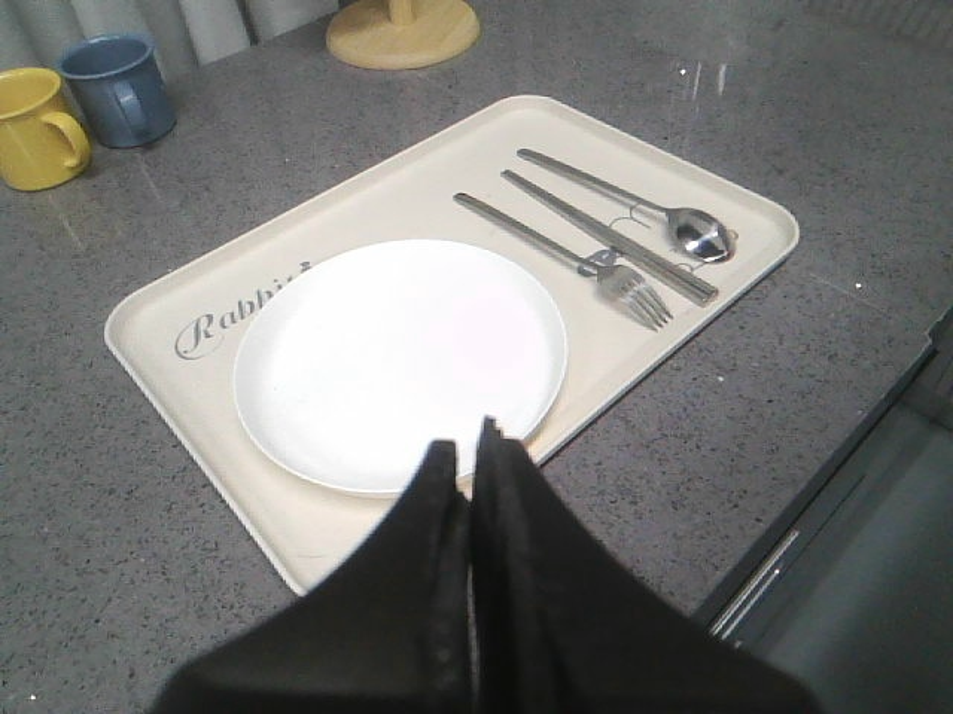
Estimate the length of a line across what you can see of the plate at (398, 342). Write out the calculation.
True size ≈ 18.0 cm
Opposite edges: (237, 407), (561, 323)
Size in pixels = sqrt((561 - 237)^2 + (407 - 323)^2) = 335 px
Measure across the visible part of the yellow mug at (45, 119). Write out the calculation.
True size ≈ 9.0 cm
Opposite edges: (45, 69), (45, 188)
Size in pixels = 188 - 69 = 119 px
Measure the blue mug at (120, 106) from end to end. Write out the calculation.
True size ≈ 9.2 cm
Opposite edges: (100, 36), (132, 146)
Size in pixels = sqrt((132 - 100)^2 + (146 - 36)^2) = 115 px
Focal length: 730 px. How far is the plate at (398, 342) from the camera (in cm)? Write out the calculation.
Depth = focal length * true size / size in pixels = 730 * 18.0 / 335 = 39.2 cm
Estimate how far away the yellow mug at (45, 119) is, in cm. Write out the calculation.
Depth = focal length * true size / size in pixels = 730 * 9.0 / 119 = 55.2 cm
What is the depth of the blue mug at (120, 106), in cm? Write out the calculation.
Depth = focal length * true size / size in pixels = 730 * 9.2 / 115 = 58.4 cm
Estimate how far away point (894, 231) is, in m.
0.472
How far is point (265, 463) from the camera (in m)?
0.378
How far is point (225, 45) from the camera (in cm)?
71.8
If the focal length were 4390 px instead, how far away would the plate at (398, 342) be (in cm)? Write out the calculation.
Depth = focal length * true size / size in pixels = 4390 * 18.0 / 335 = 235.9 cm
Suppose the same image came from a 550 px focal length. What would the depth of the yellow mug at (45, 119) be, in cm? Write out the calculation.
Depth = focal length * true size / size in pixels = 550 * 9.0 / 119 = 41.6 cm
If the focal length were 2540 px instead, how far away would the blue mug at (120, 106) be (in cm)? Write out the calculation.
Depth = focal length * true size / size in pixels = 2540 * 9.2 / 115 = 203.2 cm
